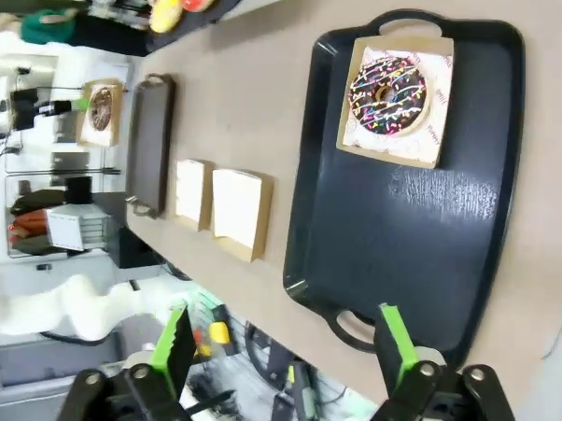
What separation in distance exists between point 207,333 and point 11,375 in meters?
4.12

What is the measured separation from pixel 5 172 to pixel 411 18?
423.7 centimetres

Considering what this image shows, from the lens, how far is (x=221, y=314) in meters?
0.93

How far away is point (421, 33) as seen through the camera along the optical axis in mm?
345

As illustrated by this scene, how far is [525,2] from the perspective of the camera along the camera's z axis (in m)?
0.25

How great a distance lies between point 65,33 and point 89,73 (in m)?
1.62

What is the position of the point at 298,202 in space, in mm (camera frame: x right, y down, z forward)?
(24, -12, 478)

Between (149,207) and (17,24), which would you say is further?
(17,24)

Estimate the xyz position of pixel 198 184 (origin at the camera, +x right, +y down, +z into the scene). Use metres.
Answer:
(-0.173, -0.056, 0.696)

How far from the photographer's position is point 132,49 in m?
2.42

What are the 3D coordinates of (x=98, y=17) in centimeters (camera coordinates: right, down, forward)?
(-146.6, -158.2, 214.7)

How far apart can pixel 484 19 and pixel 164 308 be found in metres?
1.08

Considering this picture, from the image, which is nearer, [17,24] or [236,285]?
[236,285]

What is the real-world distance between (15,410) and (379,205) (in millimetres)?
4494

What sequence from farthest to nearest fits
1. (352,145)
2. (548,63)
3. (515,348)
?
(352,145)
(515,348)
(548,63)

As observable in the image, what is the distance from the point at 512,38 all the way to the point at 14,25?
117.89 inches

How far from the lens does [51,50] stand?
303.5 cm

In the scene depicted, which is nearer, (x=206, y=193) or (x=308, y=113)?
(x=308, y=113)

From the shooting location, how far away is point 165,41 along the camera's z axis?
0.57m

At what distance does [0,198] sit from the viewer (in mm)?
2934

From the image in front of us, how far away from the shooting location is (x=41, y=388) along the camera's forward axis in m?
3.00

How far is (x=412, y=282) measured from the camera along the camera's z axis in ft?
1.24

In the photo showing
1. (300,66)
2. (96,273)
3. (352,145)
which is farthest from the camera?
(96,273)
